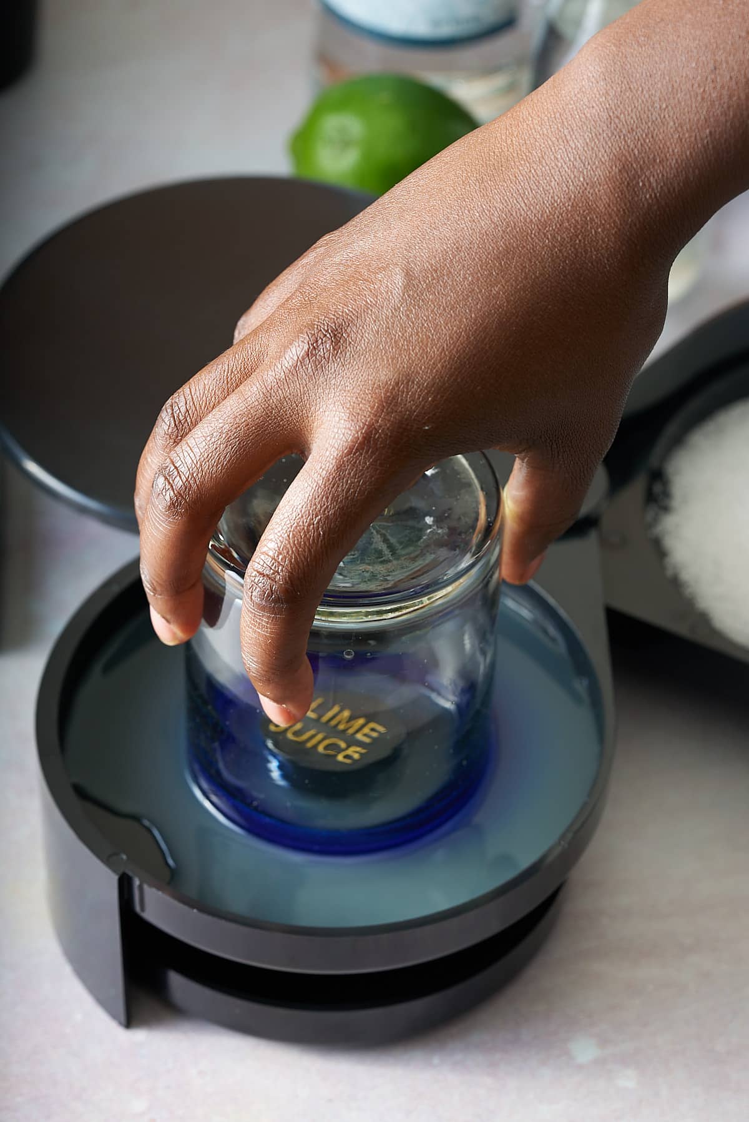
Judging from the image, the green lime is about sixty-two millimetres long.
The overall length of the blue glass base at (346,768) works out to seventy-seven millimetres.
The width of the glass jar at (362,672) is eighty-three millimetres.
